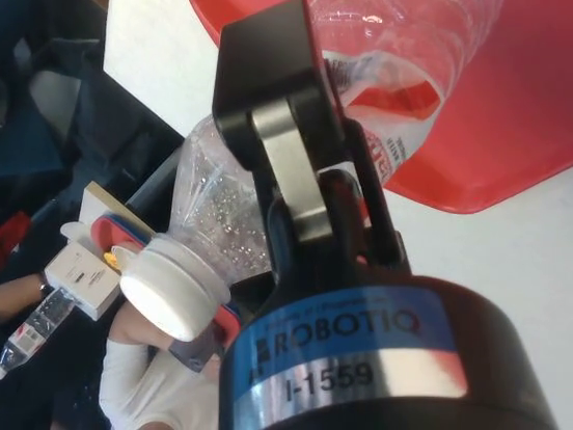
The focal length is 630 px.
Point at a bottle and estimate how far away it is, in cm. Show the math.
Pixel: (29, 337)
Edges: (21, 326), (42, 345)
Span in pixels = √((42 − 21)² + (345 − 326)²) = 28 px
Real span ≈ 6.0 cm
Distance = focal length × real span ÷ span in pixels = 630 × 6.0 ÷ 28 = 135.0 cm
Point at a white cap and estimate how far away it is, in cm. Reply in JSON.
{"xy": [172, 287], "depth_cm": 20.2}
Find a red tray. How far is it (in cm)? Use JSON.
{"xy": [500, 138], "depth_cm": 38.3}
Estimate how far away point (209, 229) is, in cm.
20.0
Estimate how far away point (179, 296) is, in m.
0.203
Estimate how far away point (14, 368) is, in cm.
131.0
